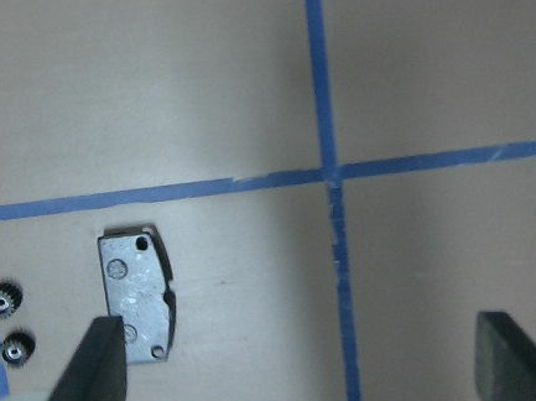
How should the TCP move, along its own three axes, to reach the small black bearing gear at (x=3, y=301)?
18.0 cm left / 8.9 cm down / 21.3 cm forward
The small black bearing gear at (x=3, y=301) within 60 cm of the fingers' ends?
yep
